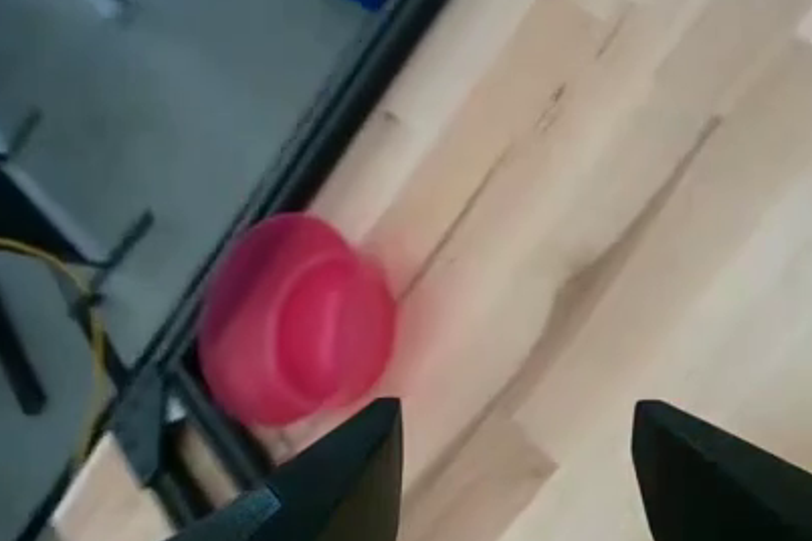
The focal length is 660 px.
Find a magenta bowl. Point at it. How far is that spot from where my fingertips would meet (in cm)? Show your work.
Where the fingertips would meet: pixel (524, 430), depth ≈ 11.0 cm
Magenta bowl: pixel (297, 323), depth ≈ 41.1 cm
Forward = object depth - fingertip depth = 41.1 - 11.0 = 30.1 cm
Right of the fingertips ≈ -11.4 cm
Down from the fingertips ≈ -1.4 cm
Straight-line distance = √(forward² + right² + down²) = √(30.1² + (-11.4)² + (-1.4)²) = 32.2 cm
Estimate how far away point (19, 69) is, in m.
2.559
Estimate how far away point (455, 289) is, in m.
0.361
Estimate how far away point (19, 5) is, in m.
2.636
